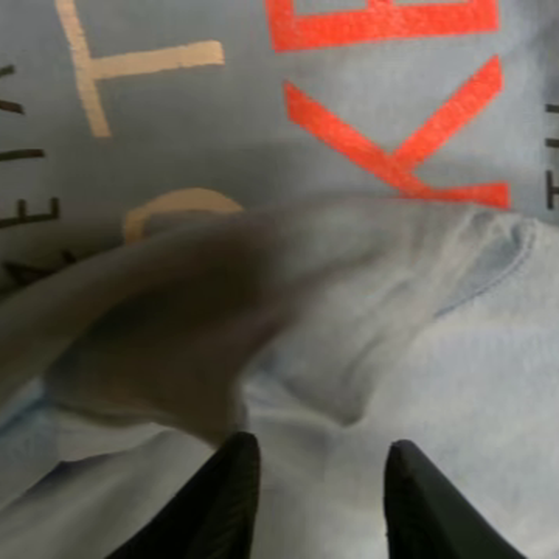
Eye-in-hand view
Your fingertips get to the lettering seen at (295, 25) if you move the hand 6 mm left, 74 mm up and 60 mm forward.
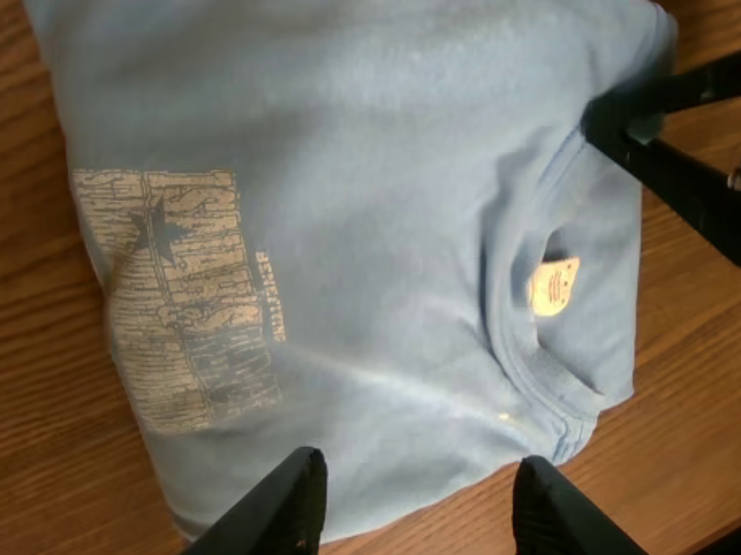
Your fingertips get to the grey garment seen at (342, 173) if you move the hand 26 mm left, 32 mm up and 95 mm forward.
